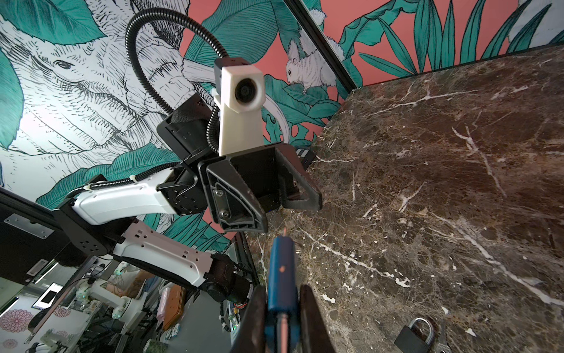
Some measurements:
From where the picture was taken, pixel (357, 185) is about 49.0 centimetres away.
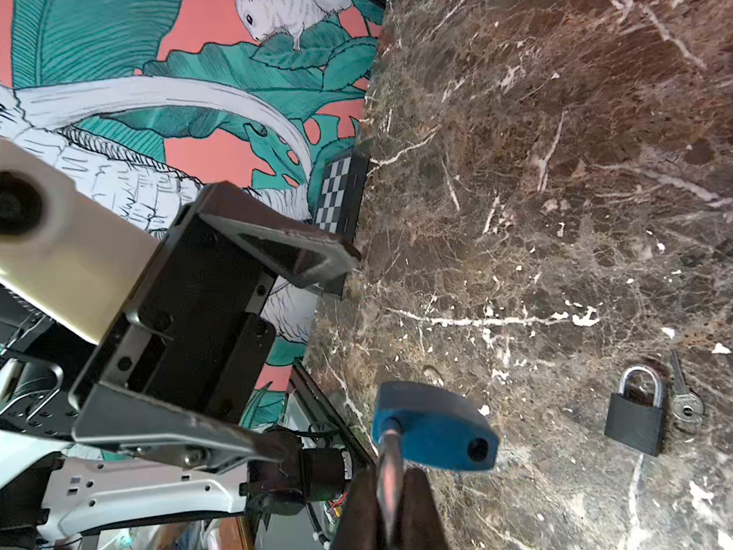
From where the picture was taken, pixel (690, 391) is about 22.8 centimetres away.
